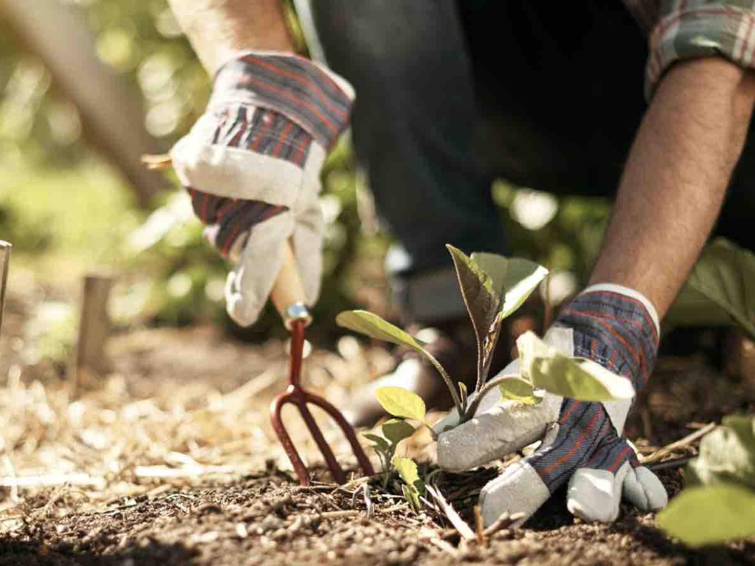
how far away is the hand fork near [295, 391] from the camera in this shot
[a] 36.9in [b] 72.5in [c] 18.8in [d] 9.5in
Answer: [a] 36.9in
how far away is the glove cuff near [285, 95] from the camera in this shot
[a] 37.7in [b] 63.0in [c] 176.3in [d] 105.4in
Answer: [a] 37.7in
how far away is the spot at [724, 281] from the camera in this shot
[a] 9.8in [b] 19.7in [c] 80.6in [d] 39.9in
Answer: [d] 39.9in
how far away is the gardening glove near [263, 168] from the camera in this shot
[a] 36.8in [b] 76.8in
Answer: [a] 36.8in
